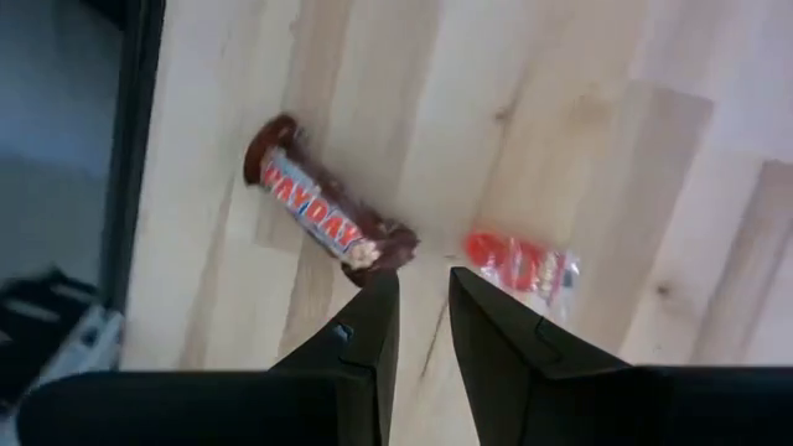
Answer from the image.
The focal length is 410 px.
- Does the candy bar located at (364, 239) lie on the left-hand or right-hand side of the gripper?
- left
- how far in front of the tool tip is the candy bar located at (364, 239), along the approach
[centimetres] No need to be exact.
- 8 centimetres
